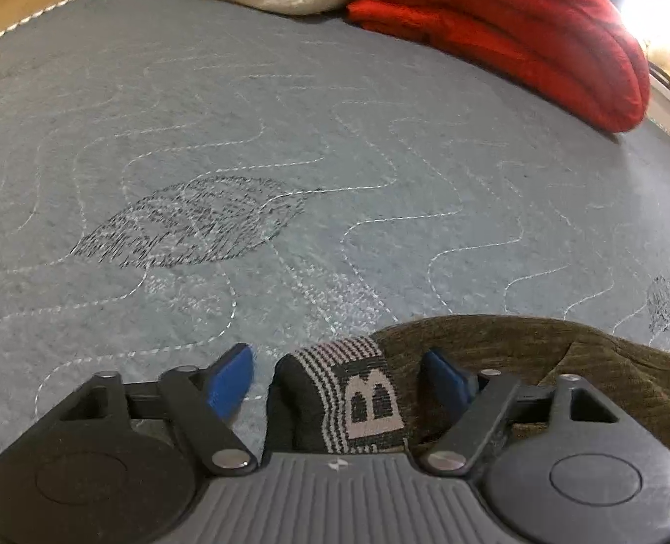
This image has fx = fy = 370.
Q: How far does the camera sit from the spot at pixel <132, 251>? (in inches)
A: 7.3 inches
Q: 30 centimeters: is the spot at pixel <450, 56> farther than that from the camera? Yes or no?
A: yes
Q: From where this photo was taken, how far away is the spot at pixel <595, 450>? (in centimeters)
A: 5.3 centimeters
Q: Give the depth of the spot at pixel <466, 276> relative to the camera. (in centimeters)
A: 22.6 centimeters
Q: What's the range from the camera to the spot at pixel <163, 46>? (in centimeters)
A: 34.8 centimeters
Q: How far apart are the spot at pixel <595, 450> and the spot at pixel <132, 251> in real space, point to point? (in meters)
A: 0.219 meters
